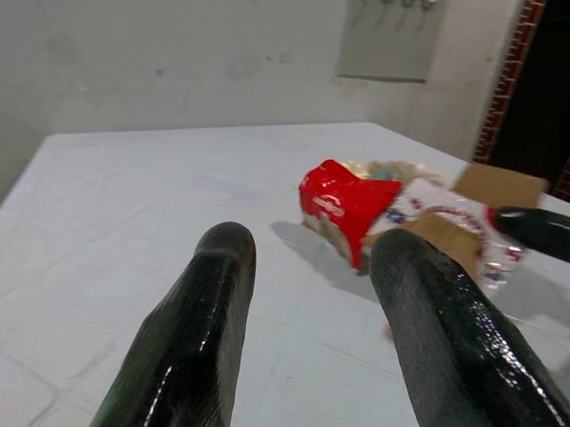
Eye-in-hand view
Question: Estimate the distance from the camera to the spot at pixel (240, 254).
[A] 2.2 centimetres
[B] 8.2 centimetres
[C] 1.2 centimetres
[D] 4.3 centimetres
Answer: B

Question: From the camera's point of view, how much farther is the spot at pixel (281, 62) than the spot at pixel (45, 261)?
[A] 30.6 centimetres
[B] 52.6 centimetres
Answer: B

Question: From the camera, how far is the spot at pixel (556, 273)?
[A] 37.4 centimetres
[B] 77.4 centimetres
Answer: A

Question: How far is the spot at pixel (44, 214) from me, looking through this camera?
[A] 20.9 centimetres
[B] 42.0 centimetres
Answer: B

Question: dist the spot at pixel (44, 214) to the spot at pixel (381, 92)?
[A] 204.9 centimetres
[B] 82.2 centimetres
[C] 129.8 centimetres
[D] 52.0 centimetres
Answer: B

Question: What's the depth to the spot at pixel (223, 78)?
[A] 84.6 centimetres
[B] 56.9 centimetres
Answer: A

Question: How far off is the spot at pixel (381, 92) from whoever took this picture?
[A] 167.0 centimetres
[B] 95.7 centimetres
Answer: B

